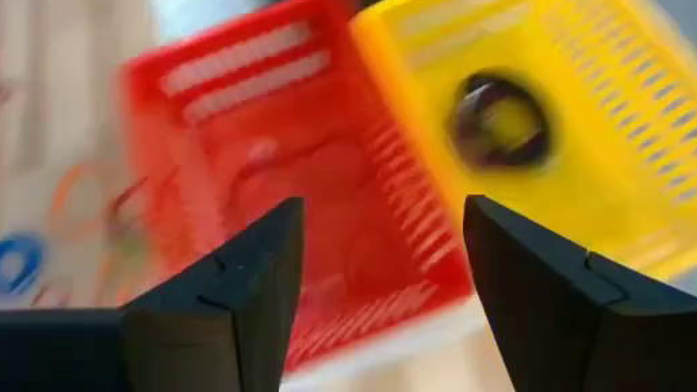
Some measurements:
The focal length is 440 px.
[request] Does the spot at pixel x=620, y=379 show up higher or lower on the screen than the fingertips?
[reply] lower
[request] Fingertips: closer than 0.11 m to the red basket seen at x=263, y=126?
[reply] no
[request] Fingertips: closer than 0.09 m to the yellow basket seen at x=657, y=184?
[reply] no
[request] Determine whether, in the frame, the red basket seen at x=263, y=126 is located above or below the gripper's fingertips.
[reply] above
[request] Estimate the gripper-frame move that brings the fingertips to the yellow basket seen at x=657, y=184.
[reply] right 0.137 m, down 0.036 m, forward 0.096 m
